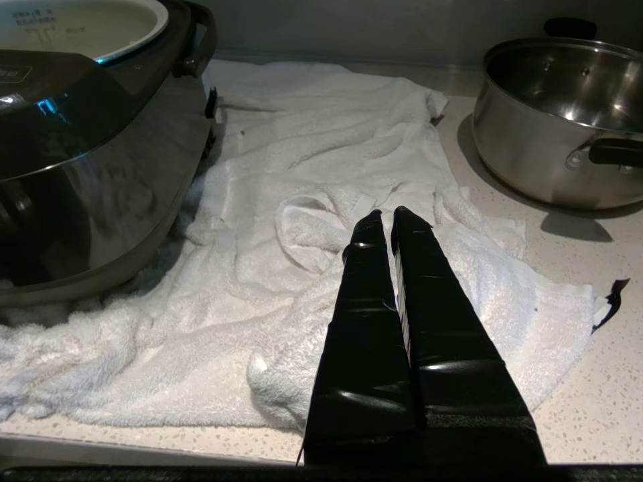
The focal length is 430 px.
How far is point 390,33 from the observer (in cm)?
67.1

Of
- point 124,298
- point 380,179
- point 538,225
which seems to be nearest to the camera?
point 124,298

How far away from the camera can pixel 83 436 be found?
12.30 inches

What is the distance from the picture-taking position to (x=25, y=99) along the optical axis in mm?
259

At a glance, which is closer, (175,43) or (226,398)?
(226,398)

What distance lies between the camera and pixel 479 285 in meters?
0.351

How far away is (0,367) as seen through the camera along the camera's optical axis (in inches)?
13.29

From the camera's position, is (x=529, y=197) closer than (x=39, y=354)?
No

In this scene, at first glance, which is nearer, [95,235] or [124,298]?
[95,235]

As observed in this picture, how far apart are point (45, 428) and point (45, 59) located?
0.808 ft

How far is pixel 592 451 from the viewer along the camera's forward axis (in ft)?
0.947

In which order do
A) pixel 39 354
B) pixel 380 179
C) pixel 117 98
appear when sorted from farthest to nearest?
pixel 380 179 → pixel 39 354 → pixel 117 98

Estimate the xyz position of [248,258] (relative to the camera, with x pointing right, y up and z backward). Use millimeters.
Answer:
(-67, -17, -418)

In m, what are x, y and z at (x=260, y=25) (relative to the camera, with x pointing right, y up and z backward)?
(-0.095, 0.341, -0.698)

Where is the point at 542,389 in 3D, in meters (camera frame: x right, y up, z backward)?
(0.168, -0.113, -0.314)

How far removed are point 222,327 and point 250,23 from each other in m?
0.541

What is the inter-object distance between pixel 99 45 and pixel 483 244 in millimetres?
482

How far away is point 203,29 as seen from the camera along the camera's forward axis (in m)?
0.456

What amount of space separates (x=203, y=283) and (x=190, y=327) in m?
0.048

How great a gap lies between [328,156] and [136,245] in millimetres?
265

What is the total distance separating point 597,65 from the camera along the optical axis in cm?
55.3

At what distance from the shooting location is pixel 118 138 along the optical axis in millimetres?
308

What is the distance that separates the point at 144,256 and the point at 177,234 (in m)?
0.075
